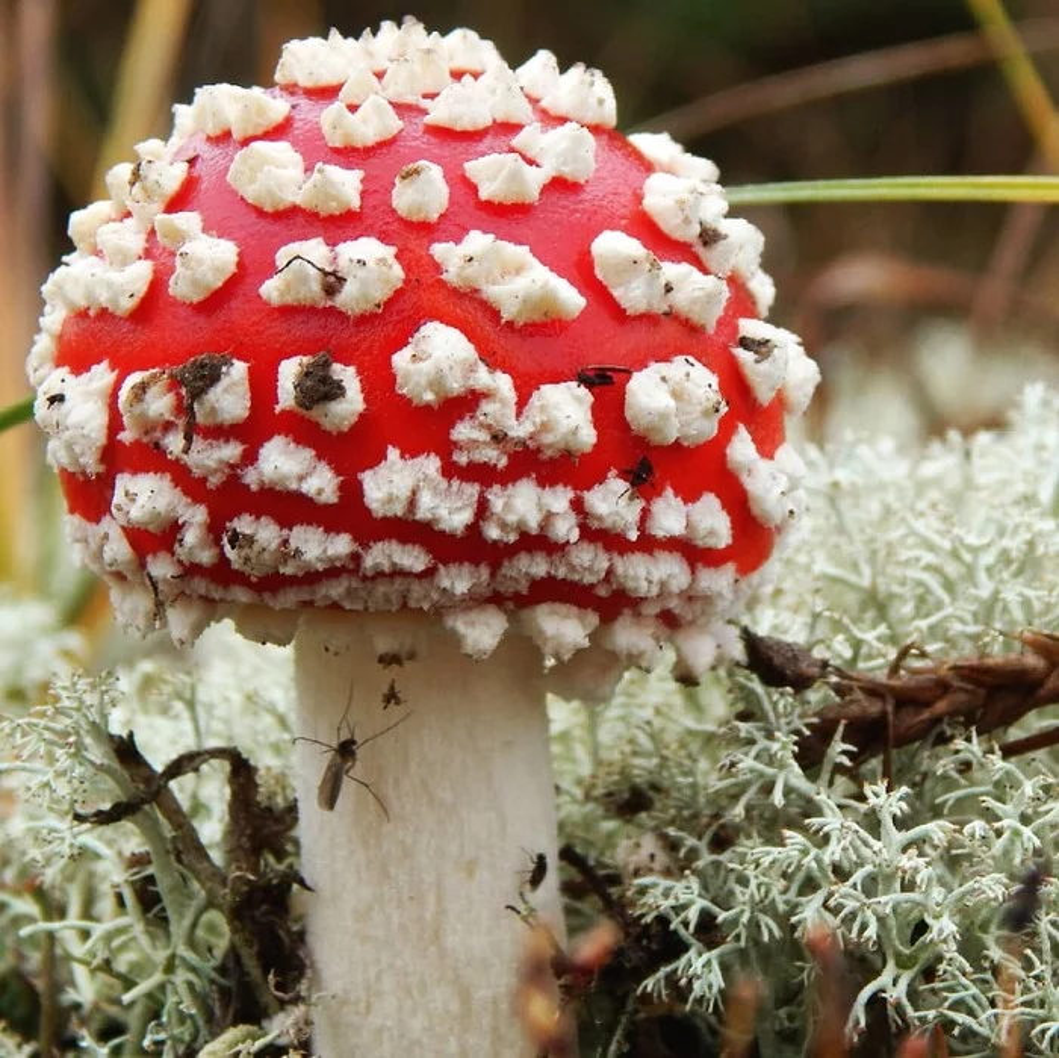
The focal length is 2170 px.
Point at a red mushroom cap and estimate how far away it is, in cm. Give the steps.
Pixel: (422, 360)
Opposite edges: (47, 306), (798, 409)
Apparent span = √((798 − 47)² + (409 − 306)²) = 758 px
Real span ≈ 5.3 cm
Depth = focal length × real span ÷ apparent span = 2170 × 5.3 ÷ 758 = 15.2 cm
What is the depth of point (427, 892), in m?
0.167
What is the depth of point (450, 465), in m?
0.147
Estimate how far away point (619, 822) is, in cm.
19.3
